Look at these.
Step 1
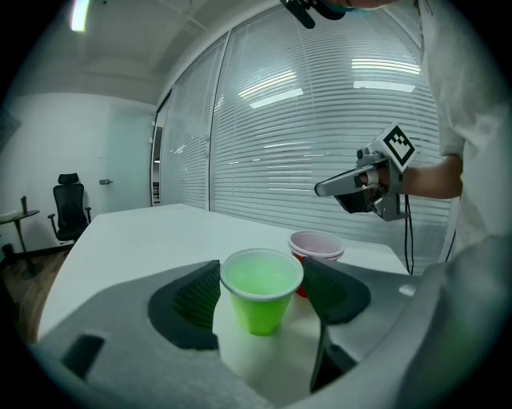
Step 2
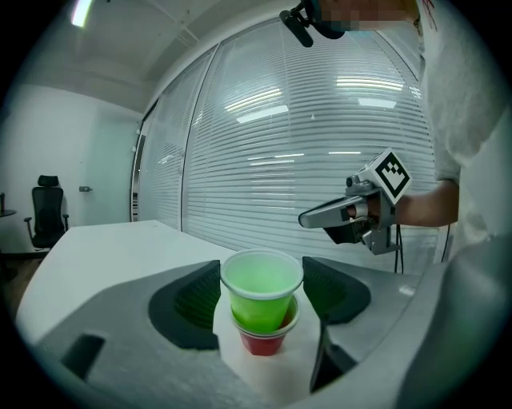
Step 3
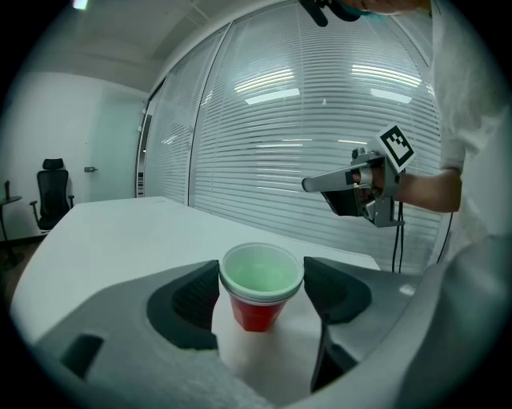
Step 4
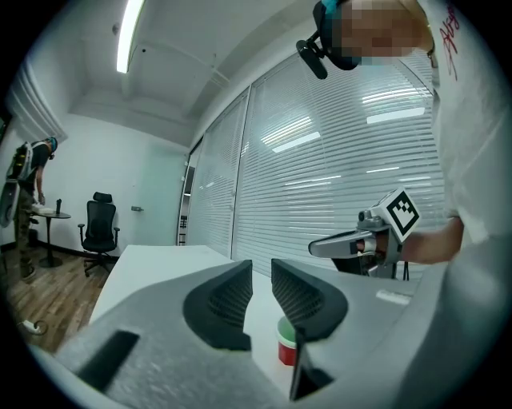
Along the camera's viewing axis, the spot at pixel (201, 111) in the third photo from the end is 56.4 centimetres out.
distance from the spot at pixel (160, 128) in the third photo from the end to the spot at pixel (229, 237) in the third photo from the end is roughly 122.1 centimetres
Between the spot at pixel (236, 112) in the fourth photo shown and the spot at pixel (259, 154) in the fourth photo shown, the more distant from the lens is the spot at pixel (236, 112) in the fourth photo shown.
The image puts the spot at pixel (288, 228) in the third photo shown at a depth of 39.1 centimetres.
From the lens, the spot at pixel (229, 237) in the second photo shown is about 46.0 centimetres away.
